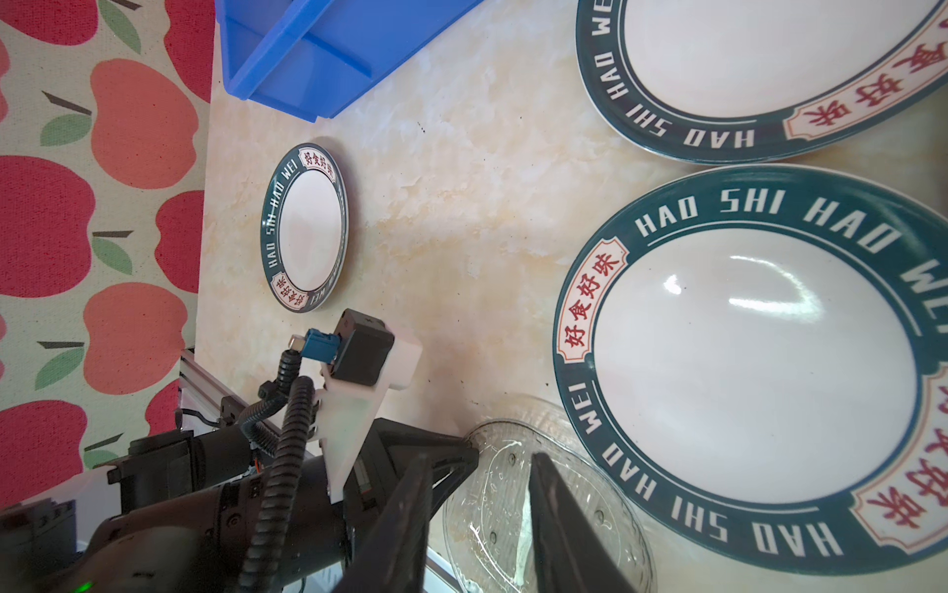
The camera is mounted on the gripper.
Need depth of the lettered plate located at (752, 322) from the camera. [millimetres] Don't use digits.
one hundred seventy-one millimetres
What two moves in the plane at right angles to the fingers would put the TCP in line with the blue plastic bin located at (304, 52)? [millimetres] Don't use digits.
one hundred forty-three millimetres to the left / one hundred twenty-five millimetres up
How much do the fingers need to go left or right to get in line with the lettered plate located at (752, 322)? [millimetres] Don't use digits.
one hundred forty-two millimetres to the right
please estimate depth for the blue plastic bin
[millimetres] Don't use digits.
two hundred seventy-seven millimetres
